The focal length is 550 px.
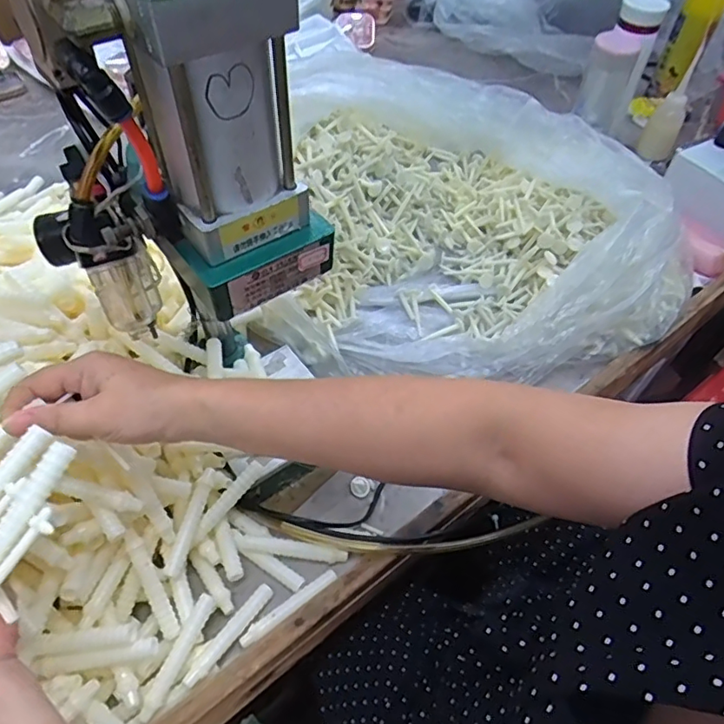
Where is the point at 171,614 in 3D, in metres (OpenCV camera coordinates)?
(-0.156, 0.206, 0.446)

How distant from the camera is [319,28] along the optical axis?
1080mm

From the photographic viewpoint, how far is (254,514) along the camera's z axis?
1.683ft

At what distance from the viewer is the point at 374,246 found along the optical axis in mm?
708

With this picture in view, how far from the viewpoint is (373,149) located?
750 mm

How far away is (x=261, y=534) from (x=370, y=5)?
1.226 meters

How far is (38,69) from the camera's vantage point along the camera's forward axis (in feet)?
3.378

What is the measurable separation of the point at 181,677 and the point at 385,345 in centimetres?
38.3

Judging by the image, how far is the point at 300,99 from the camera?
0.674 meters

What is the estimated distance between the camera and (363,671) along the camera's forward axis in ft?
1.733

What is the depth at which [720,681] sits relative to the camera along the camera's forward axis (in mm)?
208

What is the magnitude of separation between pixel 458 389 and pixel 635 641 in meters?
0.174

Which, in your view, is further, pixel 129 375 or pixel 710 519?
pixel 129 375

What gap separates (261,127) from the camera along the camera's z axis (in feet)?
0.987

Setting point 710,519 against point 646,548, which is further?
point 646,548

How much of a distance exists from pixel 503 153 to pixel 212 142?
59.5cm

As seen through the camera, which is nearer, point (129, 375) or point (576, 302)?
point (129, 375)

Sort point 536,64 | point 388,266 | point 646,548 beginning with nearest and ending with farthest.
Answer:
1. point 646,548
2. point 388,266
3. point 536,64

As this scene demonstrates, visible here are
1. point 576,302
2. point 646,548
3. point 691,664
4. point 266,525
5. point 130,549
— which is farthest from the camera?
point 576,302

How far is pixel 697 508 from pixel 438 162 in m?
0.746

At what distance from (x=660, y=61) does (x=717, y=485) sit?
44.81 inches

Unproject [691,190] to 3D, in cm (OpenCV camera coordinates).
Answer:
(43.9, -22.8, 72.7)

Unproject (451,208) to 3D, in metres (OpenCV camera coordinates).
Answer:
(0.129, -0.220, 0.785)
